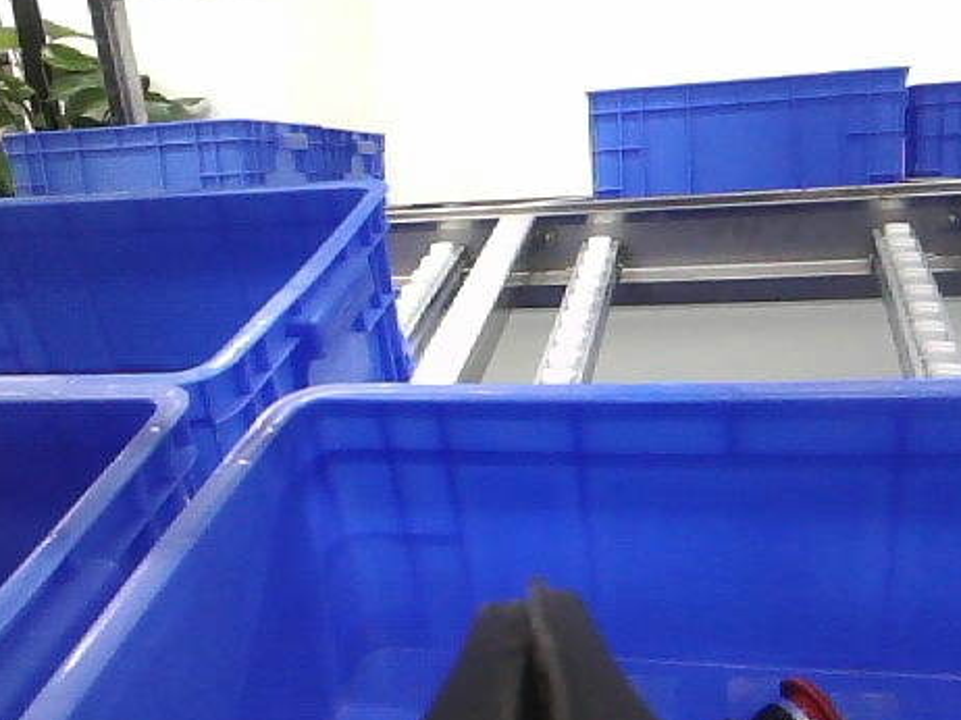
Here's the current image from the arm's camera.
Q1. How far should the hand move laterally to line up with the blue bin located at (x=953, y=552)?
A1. right: 19.4 cm

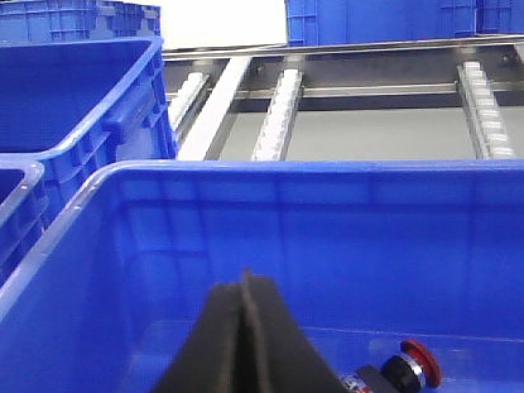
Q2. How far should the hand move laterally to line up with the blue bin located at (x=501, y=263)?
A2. right: 19.6 cm

